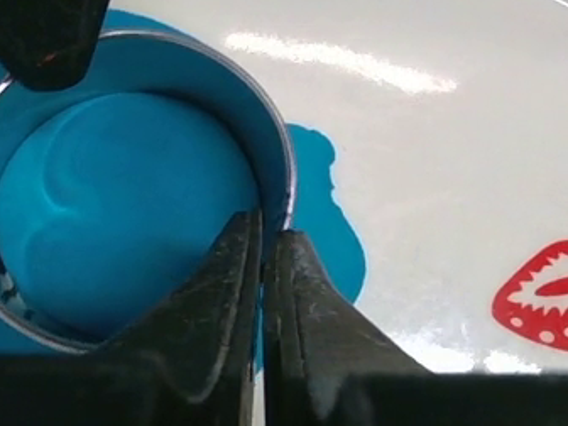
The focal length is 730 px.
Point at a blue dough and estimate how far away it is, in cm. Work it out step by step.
Position in the image: (127, 181)
Edges: (20, 295), (203, 112)
Size in the image = sqrt((203 - 20)**2 + (295 - 112)**2) = 259 px
Actual size ~ 6.2 cm
Depth = focal length * actual size / size in the image = 730 * 6.2 / 259 = 17.5 cm
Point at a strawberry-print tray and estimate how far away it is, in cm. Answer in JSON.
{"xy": [491, 58], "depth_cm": 21.4}
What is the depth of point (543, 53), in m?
0.218
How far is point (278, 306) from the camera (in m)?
0.098
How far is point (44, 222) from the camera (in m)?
0.173
